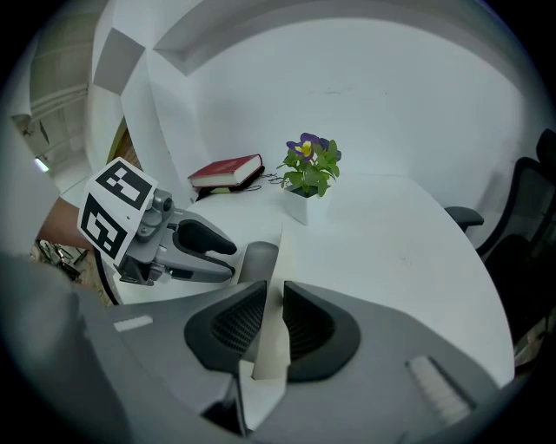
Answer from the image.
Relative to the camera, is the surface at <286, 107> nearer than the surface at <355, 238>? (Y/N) N
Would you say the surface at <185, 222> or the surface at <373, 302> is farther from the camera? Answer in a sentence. Depth comparison of the surface at <185, 222> and the surface at <373, 302>: the farther is the surface at <185, 222>.
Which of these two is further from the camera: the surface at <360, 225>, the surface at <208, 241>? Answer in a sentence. Between the surface at <360, 225> and the surface at <208, 241>, the one lying at greater depth is the surface at <360, 225>.
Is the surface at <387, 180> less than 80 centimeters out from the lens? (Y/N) Y
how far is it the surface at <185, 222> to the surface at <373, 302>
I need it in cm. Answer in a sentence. A straight line from the surface at <185, 222> to the surface at <373, 302> would be 26.3 centimeters long.
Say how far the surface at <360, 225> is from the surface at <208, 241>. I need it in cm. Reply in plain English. Straight-line distance, the surface at <360, 225> to the surface at <208, 241>: 26.5 centimeters.
